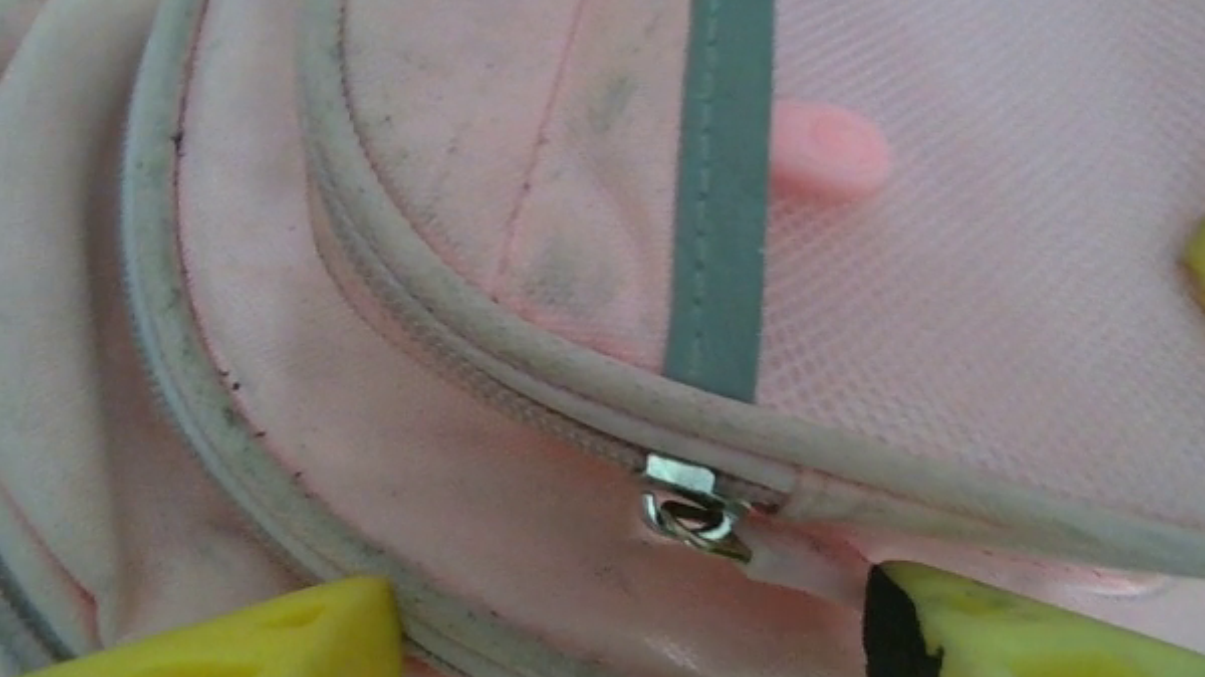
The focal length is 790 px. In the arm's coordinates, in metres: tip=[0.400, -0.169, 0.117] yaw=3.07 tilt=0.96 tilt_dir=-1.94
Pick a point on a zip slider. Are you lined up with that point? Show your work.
Zip slider: at (699, 519)
Spot straight below the gripper: (626, 609)
Gap right in the image ≈ 0.003 m
Gap up in the image ≈ 0.008 m
Image right, in the arm's axes = (cos(yaw), sin(yaw)) = (cos(3.07), sin(3.07)) = (-0.997, 0.072)
Image up, in the arm's axes = (-sin(yaw), cos(yaw)) = (-0.072, -0.997)
Move = gap right × image right + gap up × image up = 0.003 × (-0.997, 0.072) + 0.008 × (-0.072, -0.997) = (-0.004, -0.008) m
Goal = tip + move = (0.400, -0.169) + (-0.004, -0.008) = (0.396, -0.177) m
Distance to move = √((-0.004)² + (-0.008)²) = 0.009 m
Lined up (within 0.02 m)? 0.009 < 0.02, so yes
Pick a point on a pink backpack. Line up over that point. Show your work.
Pink backpack: at (565, 217)
Spot straight below the gripper: (626, 609)
Gap right in the image ≈ -0.015 m
Gap up in the image ≈ 0.040 m
Image right, in the arm's axes = (cos(yaw), sin(yaw)) = (cos(3.07), sin(3.07)) = (-0.997, 0.072)
Image up, in the arm's axes = (-sin(yaw), cos(yaw)) = (-0.072, -0.997)
Move = gap right × image right + gap up × image up = -0.015 × (-0.997, 0.072) + 0.040 × (-0.072, -0.997) = (0.012, -0.041) m
Goal = tip + move = (0.400, -0.169) + (0.012, -0.041) = (0.412, -0.210) m
Distance to move = √(0.012² + (-0.041)²) = 0.043 m
Lined up before moving (within 0.02 m)? 0.043 ≥ 0.02, so no
